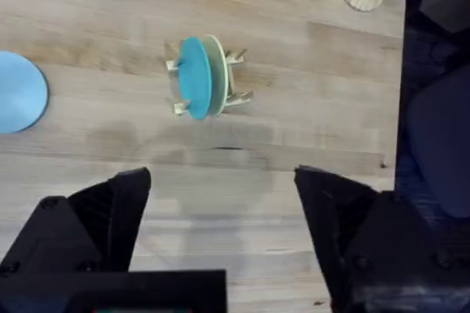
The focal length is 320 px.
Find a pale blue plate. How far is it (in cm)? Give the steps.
Pixel: (3, 95)
Edges: (2, 51), (2, 132)
Size in the image = 132 - 51 = 81 px
Physical size ≈ 11.2 cm
Distance = focal length × physical size / size in the image = 320 × 11.2 / 81 = 44.2 cm
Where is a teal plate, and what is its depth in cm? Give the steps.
Pixel: (194, 69)
Edges: (195, 37), (195, 117)
Size in the image = 117 - 37 = 80 px
Physical size ≈ 11.0 cm
Distance = focal length × physical size / size in the image = 320 × 11.0 / 80 = 44.0 cm
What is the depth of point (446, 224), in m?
1.803
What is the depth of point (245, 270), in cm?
53.8
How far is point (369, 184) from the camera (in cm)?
60.5
